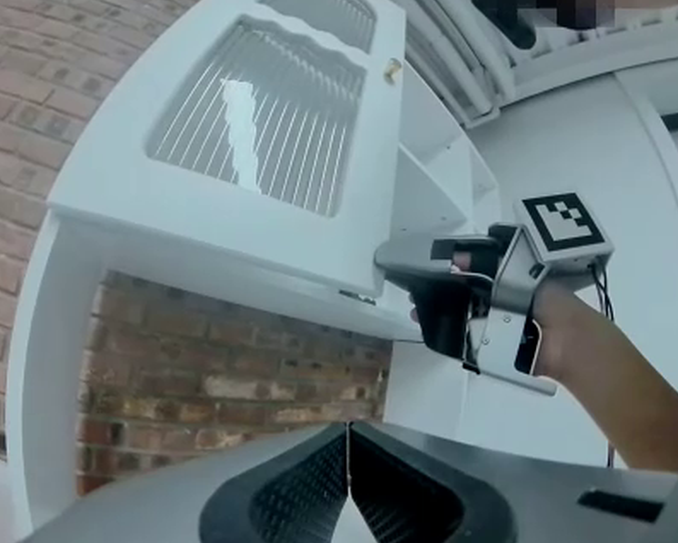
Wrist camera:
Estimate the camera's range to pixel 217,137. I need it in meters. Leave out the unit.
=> 0.222
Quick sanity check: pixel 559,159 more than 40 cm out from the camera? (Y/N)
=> Y.
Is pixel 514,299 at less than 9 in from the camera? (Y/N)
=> Y.
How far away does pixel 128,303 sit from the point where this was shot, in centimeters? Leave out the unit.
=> 39.2
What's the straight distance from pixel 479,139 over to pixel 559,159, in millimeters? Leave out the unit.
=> 525
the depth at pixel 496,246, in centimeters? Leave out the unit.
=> 18.2
